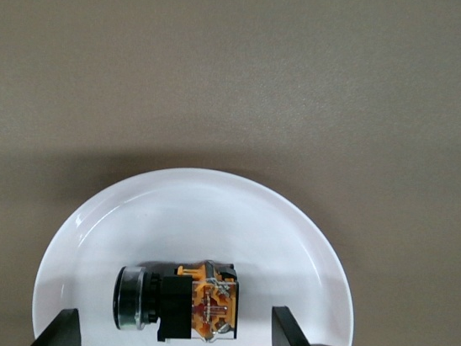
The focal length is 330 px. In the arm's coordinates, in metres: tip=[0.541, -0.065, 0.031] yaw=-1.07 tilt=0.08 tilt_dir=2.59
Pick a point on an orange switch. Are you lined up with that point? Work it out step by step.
Orange switch: at (178, 301)
Going straight down, the gripper lands at: (177, 304)
Error right in the image: about 0.001 m
Error up in the image: about 0.002 m
Image right, in the arm's axes = (cos(yaw), sin(yaw)) = (cos(-1.07), sin(-1.07)) = (0.480, -0.877)
Image up, in the arm's axes = (-sin(yaw), cos(yaw)) = (0.877, 0.480)
Move = error right * image right + error up * image up = 0.001 * (0.480, -0.877) + 0.002 * (0.877, 0.480) = (0.002, 0.000) m
Goal = tip + move = (0.541, -0.065) + (0.002, 0.000) = (0.543, -0.065) m
Length of the move = sqrt(0.002^2 + 0.000^2) = 0.002 m
Lined up (within 0.02 m)? 0.002 < 0.02, so yes
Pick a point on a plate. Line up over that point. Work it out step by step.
Plate: at (178, 202)
Going straight down, the gripper lands at: (177, 304)
Error right in the image: about 0.000 m
Error up in the image: about 0.051 m
Image right, in the arm's axes = (cos(yaw), sin(yaw)) = (cos(-1.07), sin(-1.07)) = (0.480, -0.877)
Image up, in the arm's axes = (-sin(yaw), cos(yaw)) = (0.877, 0.480)
Move = error right * image right + error up * image up = 0.000 * (0.480, -0.877) + 0.051 * (0.877, 0.480) = (0.045, 0.024) m
Goal = tip + move = (0.541, -0.065) + (0.045, 0.024) = (0.586, -0.041) m
Length of the move = sqrt(0.045^2 + 0.024^2) = 0.051 m
Lined up already (within 0.02 m)? 0.051 >= 0.02, so no
